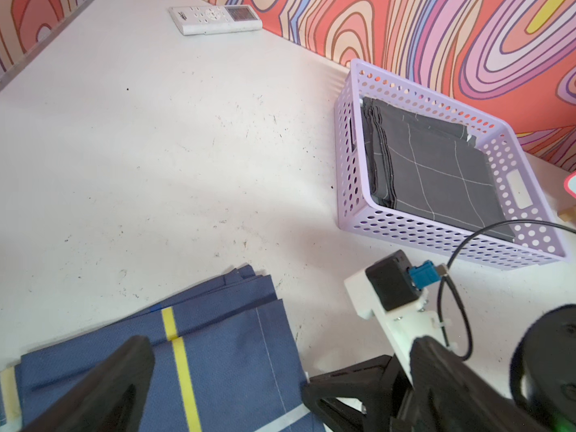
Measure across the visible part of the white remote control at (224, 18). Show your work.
Physical size ~ 15.2 cm
Endpoints: (174, 21), (258, 17)
Size in the image = sqrt((258 - 174)**2 + (21 - 17)**2) = 84 px
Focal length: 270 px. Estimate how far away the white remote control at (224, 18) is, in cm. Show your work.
Depth = focal length * physical size / size in the image = 270 * 15.2 / 84 = 48.9 cm
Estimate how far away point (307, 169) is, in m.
0.401
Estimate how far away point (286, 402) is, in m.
0.254
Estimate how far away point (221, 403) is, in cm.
24.1
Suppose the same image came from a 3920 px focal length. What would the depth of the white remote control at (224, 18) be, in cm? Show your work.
Depth = focal length * physical size / size in the image = 3920 * 15.2 / 84 = 709.3 cm
